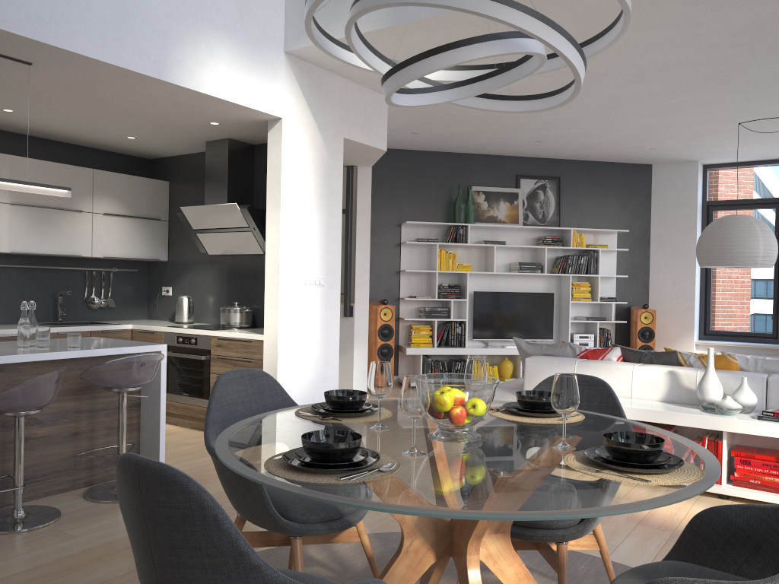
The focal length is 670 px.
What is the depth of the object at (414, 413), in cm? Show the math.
Opposite edges: (410, 374), (415, 456)
Actual size ≈ 23.3 cm
Size in the image = √((415 − 410)² + (456 − 374)²) = 82 px
Depth = focal length × actual size / size in the image = 670 × 23.3 / 82 = 190.4 cm
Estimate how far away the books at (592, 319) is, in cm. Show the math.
Opposite edges: (573, 318), (606, 319)
Actual size ≈ 43.7 cm
Size in the image = √((606 − 573)² + (319 − 318)²) = 33 px
Depth = focal length × actual size / size in the image = 670 × 43.7 / 33 = 887.2 cm
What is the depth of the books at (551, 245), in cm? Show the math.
Opposite edges: (536, 245), (562, 245)
Actual size ≈ 33.8 cm
Size in the image = 562 − 536 = 26 px
Depth = focal length × actual size / size in the image = 670 × 33.8 / 26 = 871.0 cm
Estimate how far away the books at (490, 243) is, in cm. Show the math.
Opposite edges: (476, 242), (506, 243)
Actual size ≈ 38.6 cm
Size in the image = √((506 − 476)² + (243 − 242)²) = 30 px
Depth = focal length × actual size / size in the image = 670 × 38.6 / 30 = 862.1 cm
